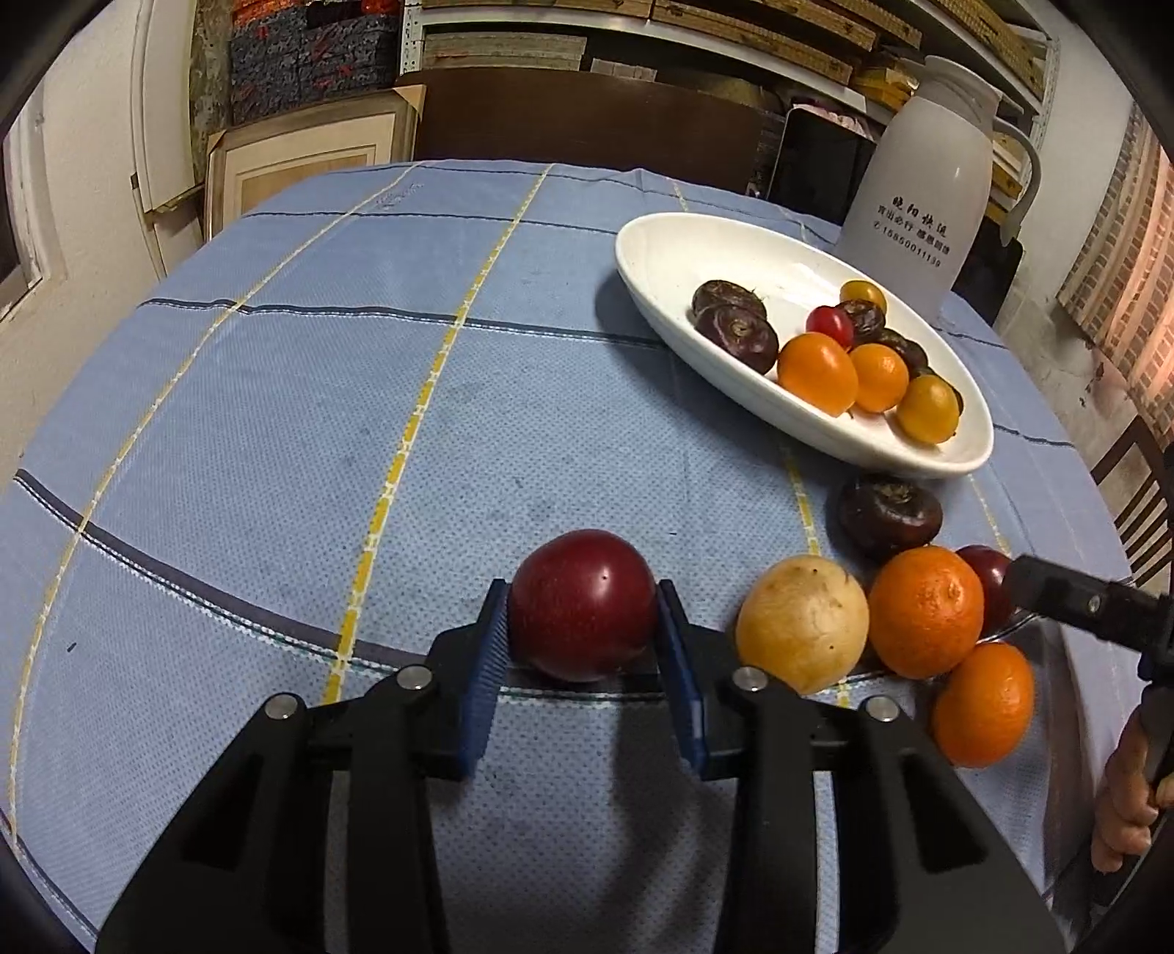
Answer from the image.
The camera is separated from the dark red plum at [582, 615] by 4 inches.
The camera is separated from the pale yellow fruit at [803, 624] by 4 inches.
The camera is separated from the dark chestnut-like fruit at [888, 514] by 5 inches.
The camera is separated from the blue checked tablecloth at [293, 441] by 6 inches.
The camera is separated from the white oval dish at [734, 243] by 12 inches.
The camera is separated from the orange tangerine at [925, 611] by 4 inches.
